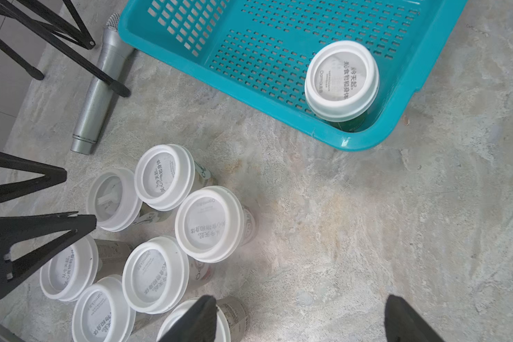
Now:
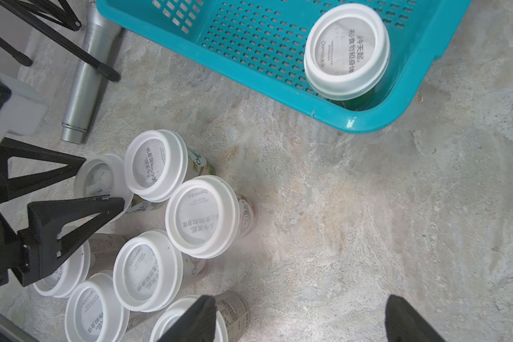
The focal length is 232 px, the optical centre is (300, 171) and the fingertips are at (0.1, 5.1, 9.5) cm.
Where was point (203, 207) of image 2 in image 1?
[210, 215]
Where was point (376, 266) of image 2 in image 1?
[368, 272]
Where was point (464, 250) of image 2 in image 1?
[447, 257]
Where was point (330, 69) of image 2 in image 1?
[327, 95]
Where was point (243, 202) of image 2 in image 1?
[246, 211]
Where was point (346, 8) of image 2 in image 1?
[342, 44]
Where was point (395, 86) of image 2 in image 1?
[383, 111]
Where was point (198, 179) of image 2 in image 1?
[207, 189]
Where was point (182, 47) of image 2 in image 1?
[191, 69]
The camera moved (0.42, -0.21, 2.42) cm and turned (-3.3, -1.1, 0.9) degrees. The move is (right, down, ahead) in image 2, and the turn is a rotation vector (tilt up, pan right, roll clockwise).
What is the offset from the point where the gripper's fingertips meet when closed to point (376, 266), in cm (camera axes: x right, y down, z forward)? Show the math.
Same point in image 1: (368, 272)
Lens distortion: small, but non-square pixels can throw off triangulation
Estimated depth ~ 23.2 cm
Right of the camera ~ 7.6 cm
Down from the camera ~ 8.8 cm
From the fingertips = (right, down, depth) - fingertips = (7.6, 8.8, 23.2) - (0.1, 5.1, 9.5) = (7.5, 3.7, 13.7) cm
Between the fingers? no
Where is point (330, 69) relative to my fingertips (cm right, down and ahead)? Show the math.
Same point in image 1: (327, 95)
Lens distortion: small, but non-square pixels can throw off triangulation
Estimated depth ~ 19.5 cm
Right of the camera ~ 2.5 cm
Down from the camera ~ -7.9 cm
From the fingertips = (right, down, depth) - fingertips = (2.5, -7.9, 19.5) - (0.1, 5.1, 9.5) = (2.4, -13.0, 10.0) cm
Between the fingers? no
